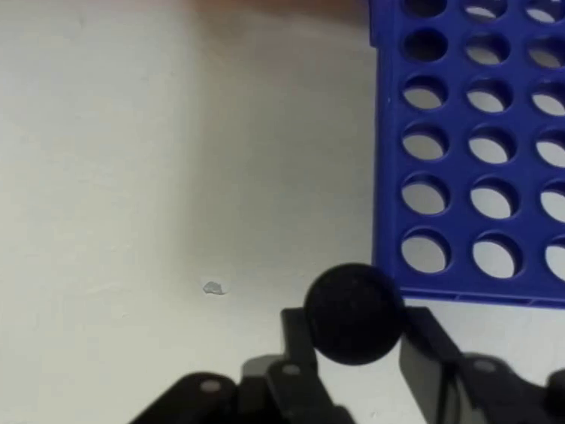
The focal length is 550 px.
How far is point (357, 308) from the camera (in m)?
0.167
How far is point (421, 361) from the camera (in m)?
0.149
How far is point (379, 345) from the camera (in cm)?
16.7
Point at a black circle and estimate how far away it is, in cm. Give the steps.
Position in the image: (353, 309)
Edges: (328, 269), (377, 359)
Apparent span = √((377 − 328)² + (359 − 269)²) = 102 px
True span ≈ 3.1 cm
Distance = focal length × true span ÷ apparent span = 550 × 3.1 ÷ 102 = 16.7 cm
